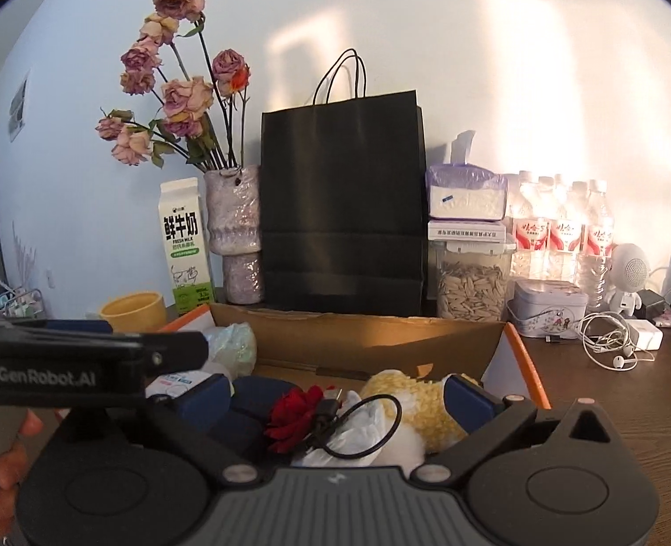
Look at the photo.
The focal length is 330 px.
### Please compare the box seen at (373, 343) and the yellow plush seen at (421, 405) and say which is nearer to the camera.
the yellow plush

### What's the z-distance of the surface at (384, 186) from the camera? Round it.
43 cm

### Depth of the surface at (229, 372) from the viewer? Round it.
28 cm

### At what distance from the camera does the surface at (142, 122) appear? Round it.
70 cm

